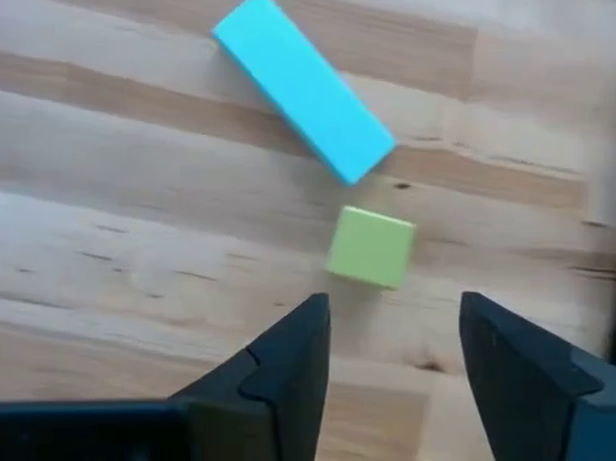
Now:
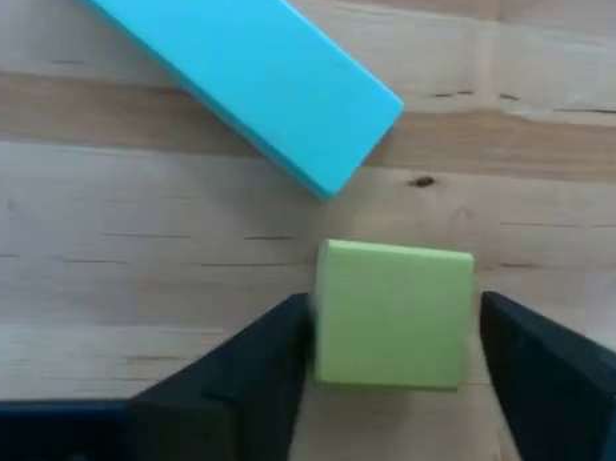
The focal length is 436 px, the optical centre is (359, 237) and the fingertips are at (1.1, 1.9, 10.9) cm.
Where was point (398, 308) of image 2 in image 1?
[373, 243]
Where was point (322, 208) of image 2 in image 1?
[345, 191]
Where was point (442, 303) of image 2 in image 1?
[394, 245]
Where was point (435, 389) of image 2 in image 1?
[386, 286]
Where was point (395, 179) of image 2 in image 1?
[387, 182]
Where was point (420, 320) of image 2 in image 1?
[383, 251]
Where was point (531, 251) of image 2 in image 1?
[461, 234]
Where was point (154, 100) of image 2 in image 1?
[265, 121]
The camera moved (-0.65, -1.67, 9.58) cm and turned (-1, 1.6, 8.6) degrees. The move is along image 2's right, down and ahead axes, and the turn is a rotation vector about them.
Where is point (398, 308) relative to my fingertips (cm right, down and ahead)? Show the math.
Same point in image 1: (373, 243)
Lens distortion: small
Without the rotation = (373, 243) rotated by (1, -1.6, -8.6) degrees = (361, 234)
Shift in y = 234 - 308 = -74 px
Pixels from centre = 234 - 237 = -3 px
Depth = (focal length * move down - pixels from centre * move ahead) / shift = (436 * (-1.67) - (-3) * 9.58) / (-74) = (-728.12 - (-28.74)) / (-74) = -699.38 / (-74) = 9.5 cm
Right of the camera = (x - centre x) * depth / focal length = (398 - 359) * 9.5 / 436 = 0.8 cm
Down from the camera = (y - centre y) * depth / focal length = (308 - 237) * 9.5 / 436 = 1.5 cm
Offset = (right, down, depth) - fingertips = (0.8, 1.5, 9.5) - (1.1, 1.9, 10.9) = (-0.3, -0.4, -1.4) cm
Between the fingers? yes
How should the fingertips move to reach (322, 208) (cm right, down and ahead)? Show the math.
Same point in image 1: (345, 191)
Lens distortion: small, but there's too little parallax to triangulate reliably
Depth: about 11.9 cm
Right of the camera = (x - centre x) * depth / focal length = (322 - 359) * 11.9 / 436 = -1.0 cm
Down from the camera = (y - centre y) * depth / focal length = (208 - 237) * 11.9 / 436 = -0.8 cm
Offset = (right, down, depth) - fingertips = (-1.0, -0.8, 11.9) - (1.1, 1.9, 10.9) = (-2.1, -2.7, 1.0) cm
Between the fingers? no
